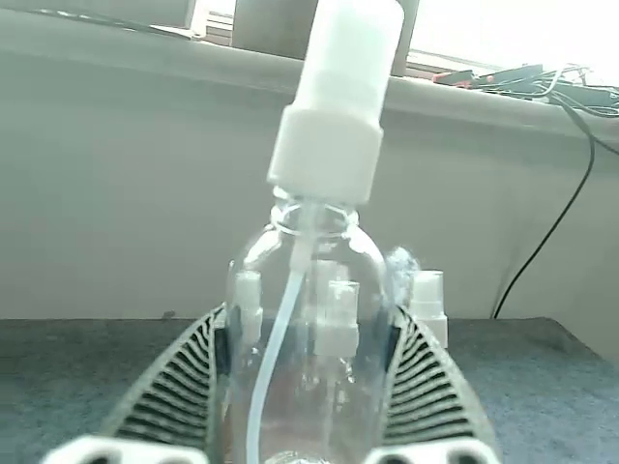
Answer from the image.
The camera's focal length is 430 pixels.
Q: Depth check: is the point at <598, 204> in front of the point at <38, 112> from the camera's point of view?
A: no
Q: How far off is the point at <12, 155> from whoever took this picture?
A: about 37.2 cm
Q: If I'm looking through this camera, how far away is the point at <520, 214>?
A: about 52.2 cm
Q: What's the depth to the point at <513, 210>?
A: about 51.8 cm
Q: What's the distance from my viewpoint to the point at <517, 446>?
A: about 33.2 cm
